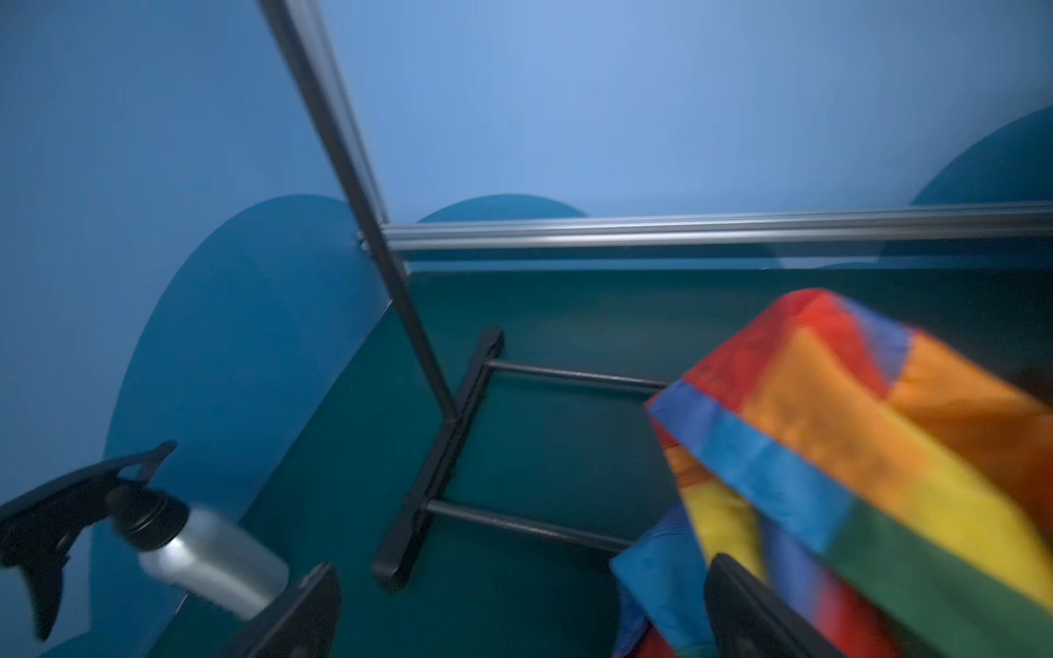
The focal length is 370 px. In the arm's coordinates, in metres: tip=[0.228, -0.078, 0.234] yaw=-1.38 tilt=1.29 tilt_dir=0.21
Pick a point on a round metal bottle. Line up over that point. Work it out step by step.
Round metal bottle: at (210, 552)
Going straight down, the gripper lands: below the picture
Error right in the picture ≈ -0.228 m
Error up in the picture ≈ 0.066 m
Picture right, in the arm's axes = (cos(yaw), sin(yaw)) = (cos(-1.38), sin(-1.38)) = (0.190, -0.982)
Picture up, in the arm's axes = (-sin(yaw), cos(yaw)) = (0.982, 0.190)
Move = error right × picture right + error up × picture up = -0.228 × (0.190, -0.982) + 0.066 × (0.982, 0.190) = (0.021, 0.236) m
Target = tip + move = (0.228, -0.078) + (0.021, 0.236) = (0.249, 0.158) m
Length of the move = √(0.021² + 0.236²) = 0.237 m
Lined up already (within 0.02 m)? 0.237 ≥ 0.02, so no
